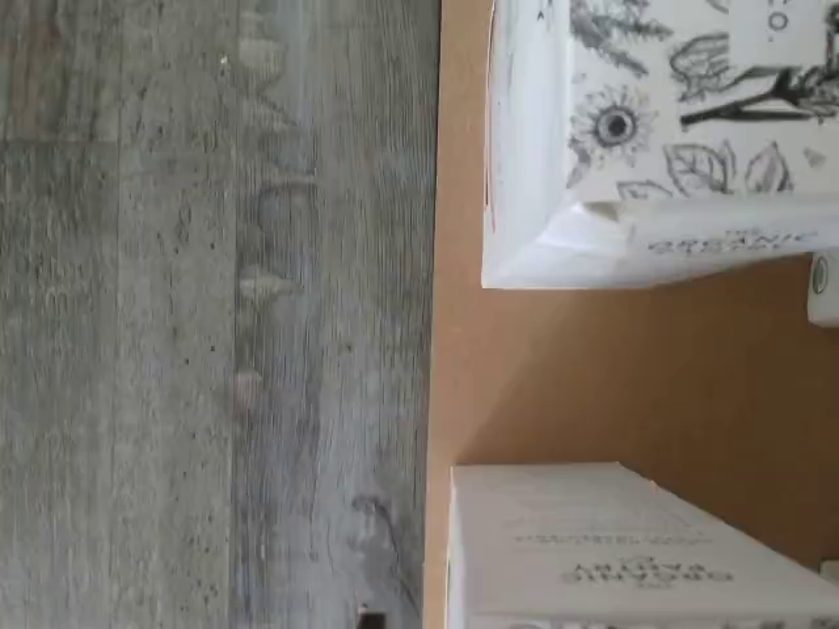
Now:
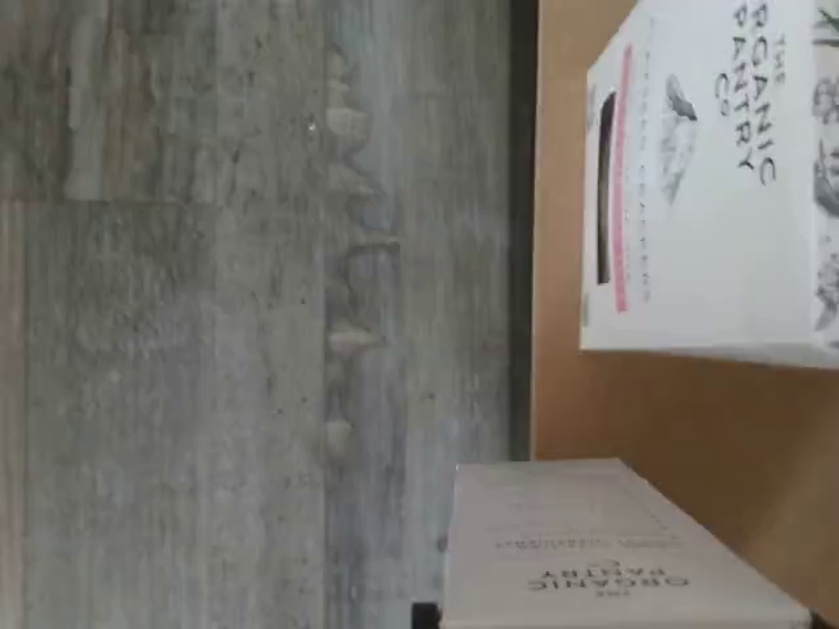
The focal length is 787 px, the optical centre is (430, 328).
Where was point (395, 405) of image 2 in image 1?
[310, 356]
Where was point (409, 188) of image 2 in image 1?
[327, 124]
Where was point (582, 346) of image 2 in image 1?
[482, 283]
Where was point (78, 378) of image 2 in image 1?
out of view
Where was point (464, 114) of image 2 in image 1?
[386, 45]
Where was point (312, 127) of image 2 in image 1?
[224, 61]
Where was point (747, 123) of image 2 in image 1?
out of view
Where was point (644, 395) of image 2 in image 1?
[552, 334]
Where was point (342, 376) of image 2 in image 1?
[254, 325]
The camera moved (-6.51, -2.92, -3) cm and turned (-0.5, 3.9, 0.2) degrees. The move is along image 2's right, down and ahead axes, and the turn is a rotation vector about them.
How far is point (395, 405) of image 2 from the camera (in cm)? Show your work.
Match in image 1: (310, 356)
Lens distortion: small
Corrected for the turn = (310, 356) rotated by (0.5, -3.9, -0.2) degrees = (255, 350)
Disparity in x = 255 − 395 = -140 px
Pixels from centre = 255 − 430 = -175 px
Depth = (focal length × move right − pixels from centre × move ahead) / disparity = (787 × (-6.51) − (-175) × (-3)) / (-140) = (-5123.37 − 525) / (-140) = -5648.37 / (-140) = 40.3 cm
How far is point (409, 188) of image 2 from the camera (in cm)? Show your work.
Match in image 1: (327, 124)
Lens distortion: small
Corrected for the turn = (327, 124) rotated by (0.5, -3.9, -0.2) degrees = (271, 115)
Disparity in x = 271 − 409 = -138 px
Pixels from centre = 271 − 430 = -159 px
Depth = (focal length × move right − pixels from centre × move ahead) / disparity = (787 × (-6.51) − (-159) × (-3)) / (-138) = (-5123.37 − 477) / (-138) = -5600.37 / (-138) = 40.6 cm
